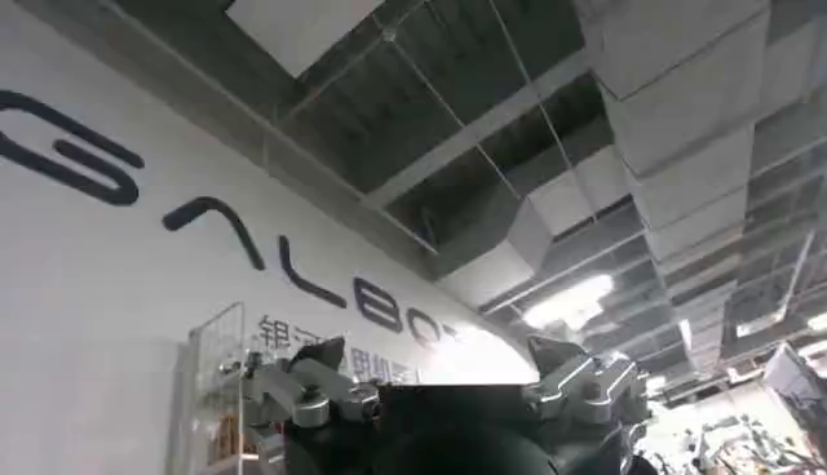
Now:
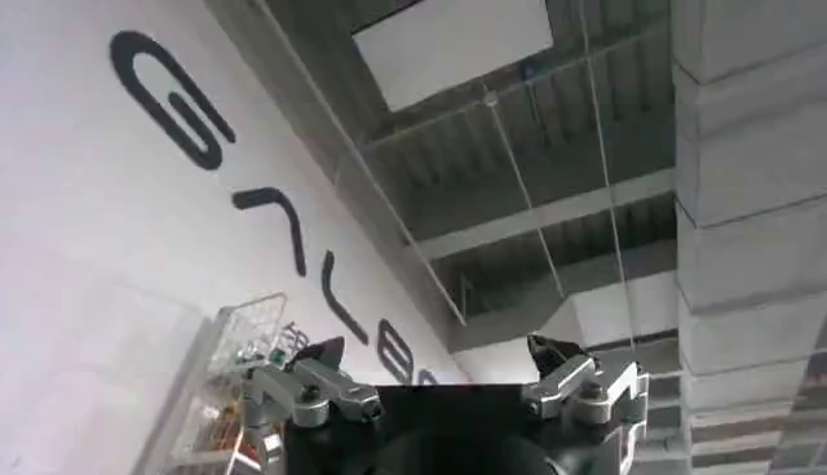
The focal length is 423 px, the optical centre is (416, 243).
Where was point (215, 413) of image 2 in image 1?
[217, 425]
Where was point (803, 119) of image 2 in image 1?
out of view
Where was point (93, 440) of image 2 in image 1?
out of view
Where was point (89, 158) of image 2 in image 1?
out of view
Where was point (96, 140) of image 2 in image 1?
out of view
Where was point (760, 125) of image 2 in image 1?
out of view
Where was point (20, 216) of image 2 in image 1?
out of view
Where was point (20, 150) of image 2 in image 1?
out of view
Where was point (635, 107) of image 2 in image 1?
out of view
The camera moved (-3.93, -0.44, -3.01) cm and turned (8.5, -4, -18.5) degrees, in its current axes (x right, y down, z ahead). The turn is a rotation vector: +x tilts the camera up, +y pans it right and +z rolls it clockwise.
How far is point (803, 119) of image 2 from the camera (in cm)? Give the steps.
Match in image 1: out of view, so can't triangulate
Estimated depth ≈ 103.1 cm
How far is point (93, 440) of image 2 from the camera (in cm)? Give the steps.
Match in image 1: out of view, so can't triangulate
Estimated depth ≈ 53.0 cm
